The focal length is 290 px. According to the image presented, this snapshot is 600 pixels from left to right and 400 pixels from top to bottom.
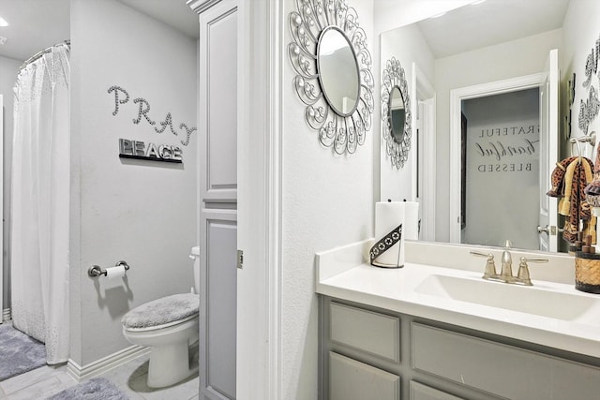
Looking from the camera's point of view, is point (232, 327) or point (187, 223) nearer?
point (232, 327)

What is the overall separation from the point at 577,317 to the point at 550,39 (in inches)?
39.0

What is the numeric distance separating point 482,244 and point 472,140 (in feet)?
1.48

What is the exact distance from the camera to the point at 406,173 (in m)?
1.49

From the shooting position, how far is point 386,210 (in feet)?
4.30

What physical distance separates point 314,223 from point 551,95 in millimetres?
1024

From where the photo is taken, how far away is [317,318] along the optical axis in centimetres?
114

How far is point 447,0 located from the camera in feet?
4.31

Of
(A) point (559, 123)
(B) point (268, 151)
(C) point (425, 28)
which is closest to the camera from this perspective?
(B) point (268, 151)

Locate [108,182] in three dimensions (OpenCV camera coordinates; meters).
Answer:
(-1.27, -0.12, 1.94)

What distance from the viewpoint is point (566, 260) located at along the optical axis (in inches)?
42.1

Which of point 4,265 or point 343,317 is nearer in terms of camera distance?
point 343,317

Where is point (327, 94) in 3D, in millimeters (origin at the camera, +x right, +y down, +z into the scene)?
(109, -418, 1158)

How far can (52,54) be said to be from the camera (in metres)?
1.96

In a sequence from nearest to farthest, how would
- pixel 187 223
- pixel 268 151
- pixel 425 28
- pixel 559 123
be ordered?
pixel 268 151, pixel 559 123, pixel 425 28, pixel 187 223

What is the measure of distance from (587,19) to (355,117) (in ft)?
2.78

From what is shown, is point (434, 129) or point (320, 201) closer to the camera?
point (320, 201)

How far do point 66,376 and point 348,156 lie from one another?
2.19 metres

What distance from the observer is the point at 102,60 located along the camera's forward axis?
6.23ft

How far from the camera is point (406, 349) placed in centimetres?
94

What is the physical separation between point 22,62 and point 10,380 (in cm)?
275

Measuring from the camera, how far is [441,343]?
87cm

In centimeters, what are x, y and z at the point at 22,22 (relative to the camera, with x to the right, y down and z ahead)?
(-204, -130, 216)
